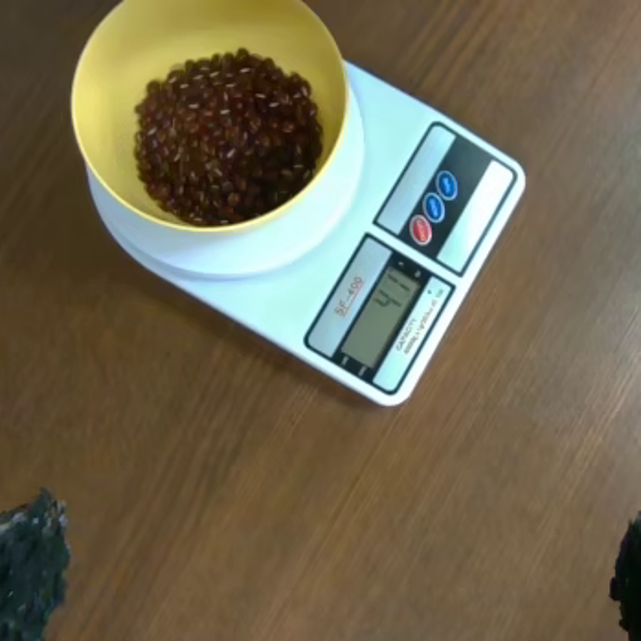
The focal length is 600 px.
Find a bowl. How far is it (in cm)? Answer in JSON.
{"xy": [157, 33], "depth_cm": 28.1}
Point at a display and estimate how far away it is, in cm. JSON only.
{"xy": [384, 309], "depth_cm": 31.3}
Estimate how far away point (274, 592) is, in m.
0.311
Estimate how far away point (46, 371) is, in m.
0.325
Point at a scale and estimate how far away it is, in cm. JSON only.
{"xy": [344, 281], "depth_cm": 31.1}
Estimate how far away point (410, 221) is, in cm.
31.8
